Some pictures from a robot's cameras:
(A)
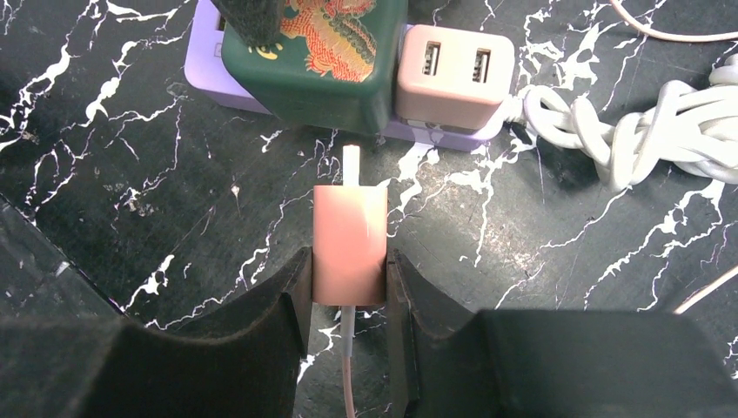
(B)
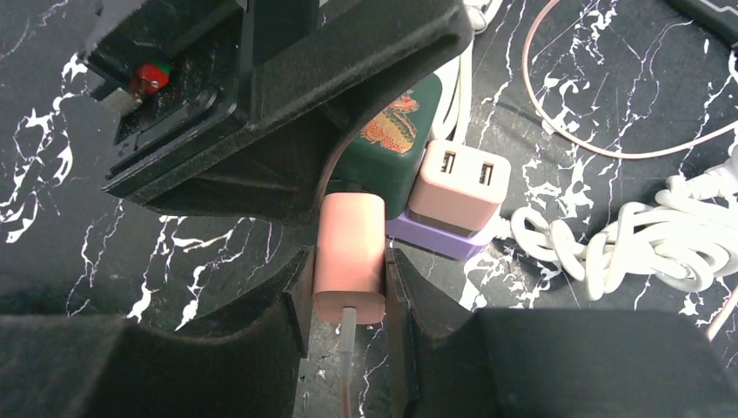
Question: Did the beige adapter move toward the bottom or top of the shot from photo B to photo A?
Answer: top

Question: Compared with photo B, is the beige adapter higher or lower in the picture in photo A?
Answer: higher

